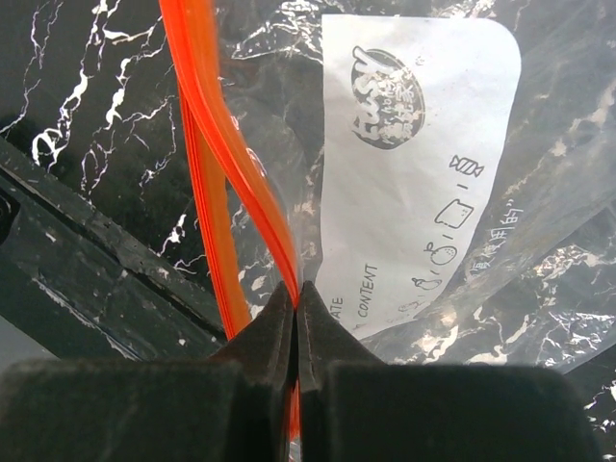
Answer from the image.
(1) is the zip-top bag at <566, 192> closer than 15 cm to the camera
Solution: no
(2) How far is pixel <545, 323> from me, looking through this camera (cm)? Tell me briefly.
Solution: Looking through the camera, pixel <545, 323> is about 30.3 cm away.
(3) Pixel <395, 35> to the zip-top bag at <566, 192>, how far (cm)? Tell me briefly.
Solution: The distance of pixel <395, 35> from the zip-top bag at <566, 192> is about 15.6 cm.
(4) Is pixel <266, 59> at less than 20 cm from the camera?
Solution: no
